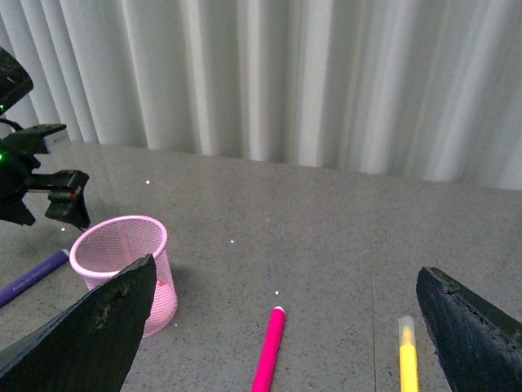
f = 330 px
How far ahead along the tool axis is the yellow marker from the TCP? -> Around 14.6 cm to go.
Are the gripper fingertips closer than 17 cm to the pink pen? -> no
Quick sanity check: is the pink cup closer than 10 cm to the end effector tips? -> no
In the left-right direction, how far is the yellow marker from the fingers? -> Probably 14.1 cm to the right.
